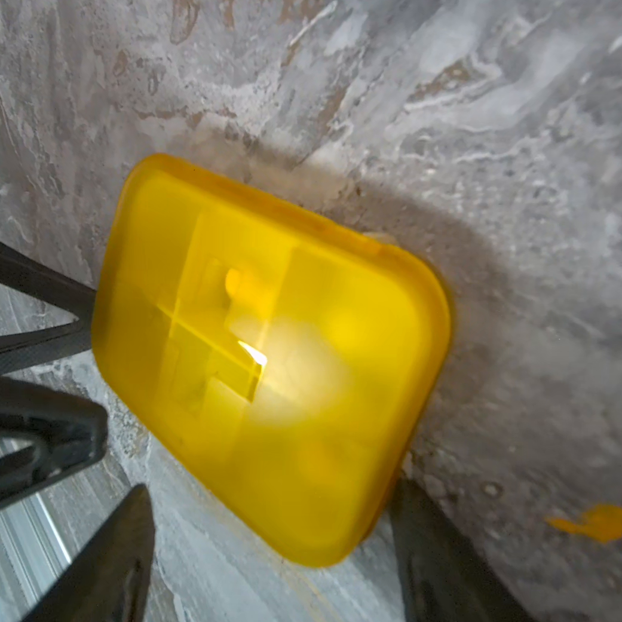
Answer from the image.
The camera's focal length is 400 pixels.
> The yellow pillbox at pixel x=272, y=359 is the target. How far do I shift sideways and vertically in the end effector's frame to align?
Left by 0.2 centimeters / up by 3.2 centimeters
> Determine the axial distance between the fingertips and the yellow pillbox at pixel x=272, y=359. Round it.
1 centimeter
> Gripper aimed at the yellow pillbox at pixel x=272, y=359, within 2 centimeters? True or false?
False
